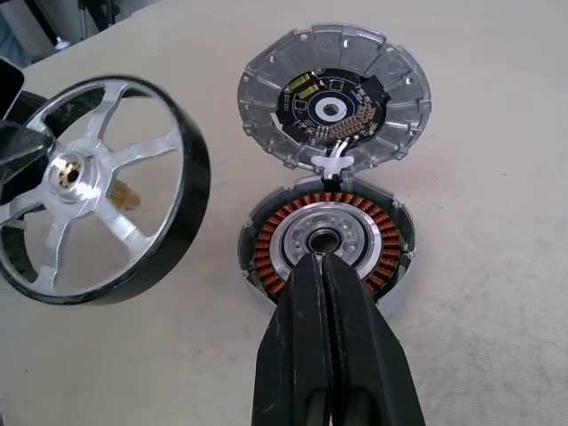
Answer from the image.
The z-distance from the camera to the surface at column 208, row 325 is 189 millimetres.
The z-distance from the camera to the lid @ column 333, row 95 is 164 millimetres.
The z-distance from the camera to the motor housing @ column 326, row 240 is 182 millimetres.
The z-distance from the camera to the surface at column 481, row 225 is 199 millimetres.
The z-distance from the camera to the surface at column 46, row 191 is 115 millimetres.
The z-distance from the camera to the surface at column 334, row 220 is 186 millimetres.
